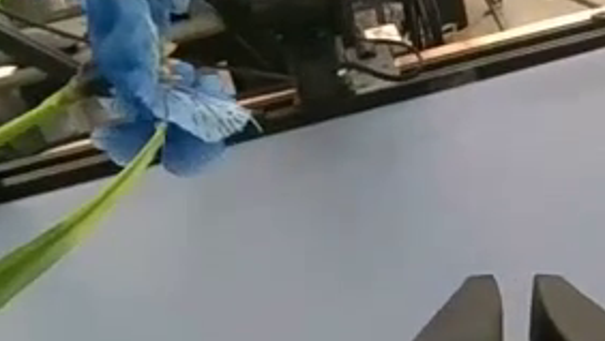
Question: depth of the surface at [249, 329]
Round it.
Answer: 0.43 meters.

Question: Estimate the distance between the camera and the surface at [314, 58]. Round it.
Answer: 0.74 meters.

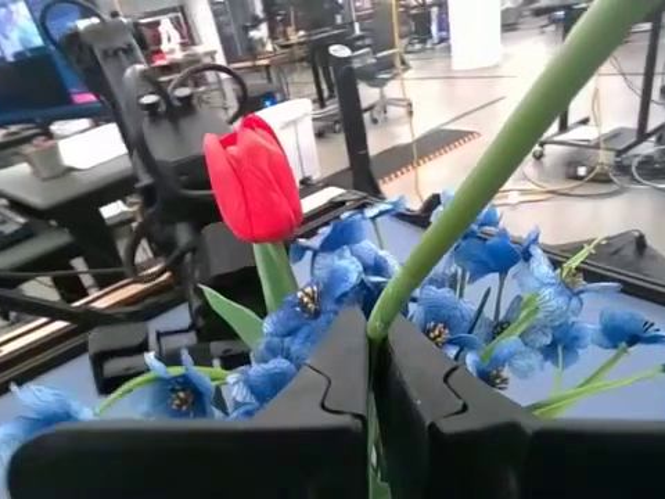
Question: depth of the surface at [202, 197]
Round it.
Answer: 0.31 meters.

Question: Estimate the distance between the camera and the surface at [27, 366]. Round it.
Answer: 0.62 meters.

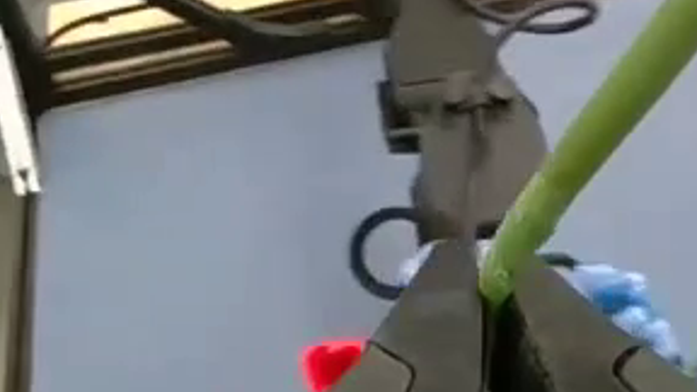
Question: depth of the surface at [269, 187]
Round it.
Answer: 0.71 meters.

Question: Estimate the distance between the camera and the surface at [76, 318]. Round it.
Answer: 0.64 meters.

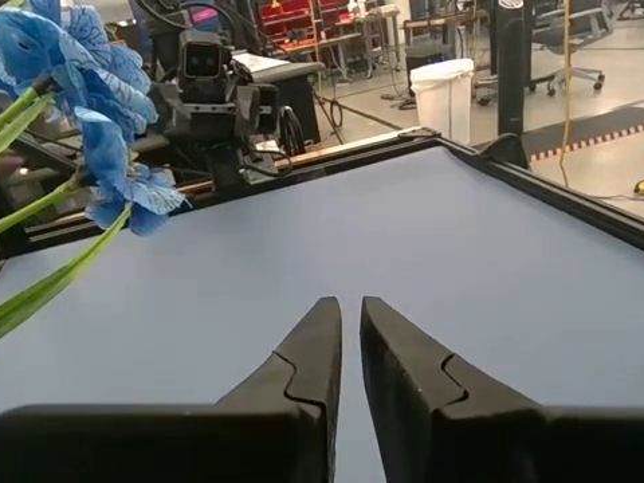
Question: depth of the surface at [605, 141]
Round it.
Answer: 3.09 meters.

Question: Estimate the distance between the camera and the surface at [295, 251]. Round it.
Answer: 0.53 meters.

